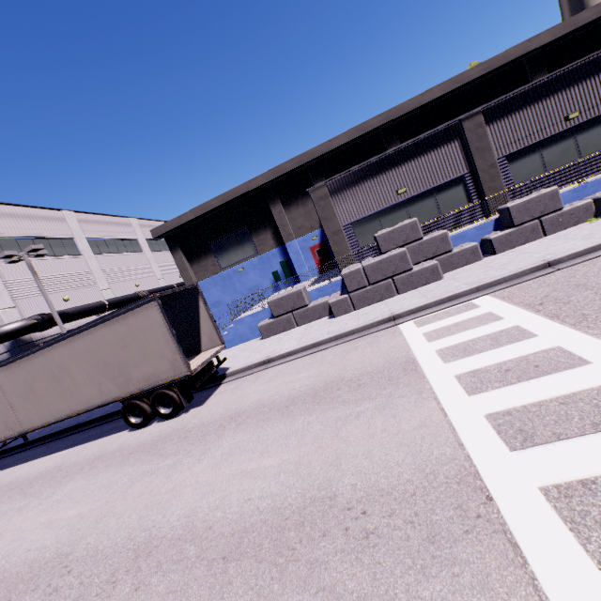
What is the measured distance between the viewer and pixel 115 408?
14055mm

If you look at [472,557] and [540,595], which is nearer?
[540,595]

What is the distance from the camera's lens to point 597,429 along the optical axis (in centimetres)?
359

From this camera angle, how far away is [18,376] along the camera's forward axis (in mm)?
10914

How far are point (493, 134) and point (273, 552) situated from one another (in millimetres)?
18372

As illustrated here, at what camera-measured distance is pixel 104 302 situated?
81.3 ft

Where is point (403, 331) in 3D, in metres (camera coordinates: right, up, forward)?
(3.23, -0.96, 9.44)

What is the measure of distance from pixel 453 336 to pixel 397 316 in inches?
117

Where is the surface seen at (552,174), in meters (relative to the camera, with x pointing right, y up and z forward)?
(12.16, 6.09, 14.49)

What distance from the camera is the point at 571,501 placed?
2959 millimetres

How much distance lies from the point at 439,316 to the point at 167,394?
9.14 m

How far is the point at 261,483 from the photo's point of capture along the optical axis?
16.8 feet

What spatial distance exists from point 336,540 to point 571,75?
2035 centimetres

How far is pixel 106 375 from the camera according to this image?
10.2 metres

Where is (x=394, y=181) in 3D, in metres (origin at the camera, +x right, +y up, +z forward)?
(4.94, 6.22, 15.73)

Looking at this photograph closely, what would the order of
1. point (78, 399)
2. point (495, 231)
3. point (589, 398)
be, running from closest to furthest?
point (589, 398), point (78, 399), point (495, 231)

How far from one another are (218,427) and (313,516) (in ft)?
15.2

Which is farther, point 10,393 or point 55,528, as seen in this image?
point 10,393

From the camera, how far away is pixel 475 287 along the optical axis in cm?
994

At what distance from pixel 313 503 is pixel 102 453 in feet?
28.7

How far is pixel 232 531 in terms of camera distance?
4340 mm

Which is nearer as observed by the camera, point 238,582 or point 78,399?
point 238,582

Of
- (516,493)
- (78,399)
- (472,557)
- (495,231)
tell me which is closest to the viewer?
(472,557)
